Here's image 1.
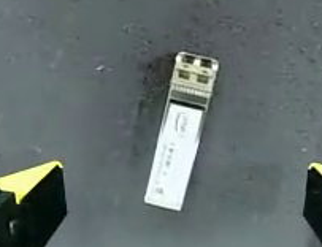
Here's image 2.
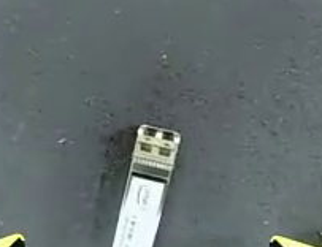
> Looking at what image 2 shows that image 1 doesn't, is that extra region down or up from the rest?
up
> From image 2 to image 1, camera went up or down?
down
